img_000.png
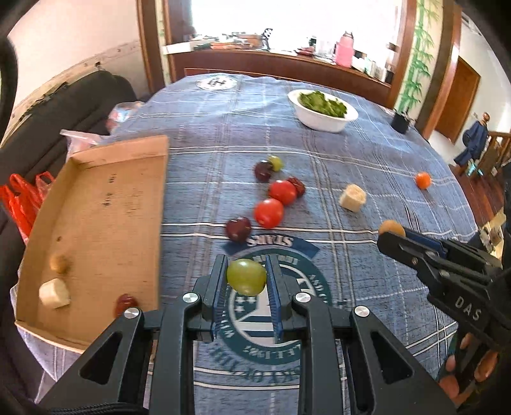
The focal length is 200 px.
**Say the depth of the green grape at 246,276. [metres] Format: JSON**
{"value_m": 0.11}

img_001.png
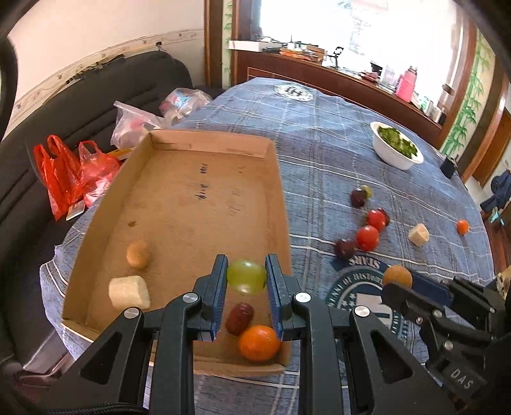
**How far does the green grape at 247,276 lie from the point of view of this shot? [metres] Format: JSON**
{"value_m": 0.11}

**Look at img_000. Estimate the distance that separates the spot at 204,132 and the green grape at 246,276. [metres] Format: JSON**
{"value_m": 0.29}

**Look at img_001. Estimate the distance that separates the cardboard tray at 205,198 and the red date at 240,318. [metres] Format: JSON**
{"value_m": 0.15}

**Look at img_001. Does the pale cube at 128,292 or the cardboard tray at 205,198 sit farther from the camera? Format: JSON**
{"value": "cardboard tray"}

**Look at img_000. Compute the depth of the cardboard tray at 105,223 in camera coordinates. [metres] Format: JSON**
{"value_m": 0.21}

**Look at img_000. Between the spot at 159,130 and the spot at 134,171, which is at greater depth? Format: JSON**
{"value": "spot at 159,130"}

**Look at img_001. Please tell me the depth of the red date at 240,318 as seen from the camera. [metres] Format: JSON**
{"value_m": 0.15}

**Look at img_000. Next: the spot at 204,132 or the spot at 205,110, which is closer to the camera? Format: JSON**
{"value": "spot at 204,132"}

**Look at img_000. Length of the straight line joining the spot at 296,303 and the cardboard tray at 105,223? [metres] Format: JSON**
{"value_m": 0.25}

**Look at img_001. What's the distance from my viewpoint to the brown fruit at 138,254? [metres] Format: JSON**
{"value_m": 0.17}

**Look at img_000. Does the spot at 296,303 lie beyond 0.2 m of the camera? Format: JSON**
{"value": false}

